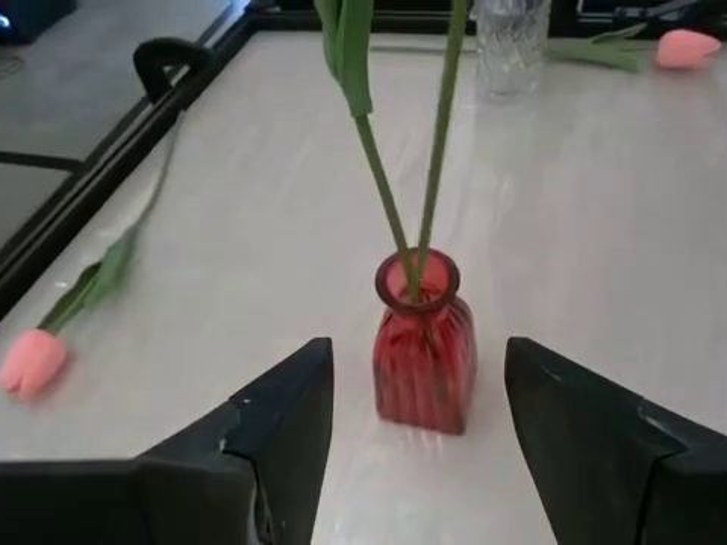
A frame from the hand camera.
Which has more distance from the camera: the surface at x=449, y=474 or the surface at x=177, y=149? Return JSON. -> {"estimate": "surface at x=177, y=149"}
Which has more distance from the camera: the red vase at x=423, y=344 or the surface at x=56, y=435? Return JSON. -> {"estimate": "surface at x=56, y=435"}
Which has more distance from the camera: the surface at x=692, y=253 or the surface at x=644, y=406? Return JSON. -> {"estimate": "surface at x=692, y=253"}
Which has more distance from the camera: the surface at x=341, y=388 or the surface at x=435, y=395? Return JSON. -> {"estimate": "surface at x=341, y=388"}
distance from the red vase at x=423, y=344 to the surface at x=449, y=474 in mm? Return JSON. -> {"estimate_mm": 86}
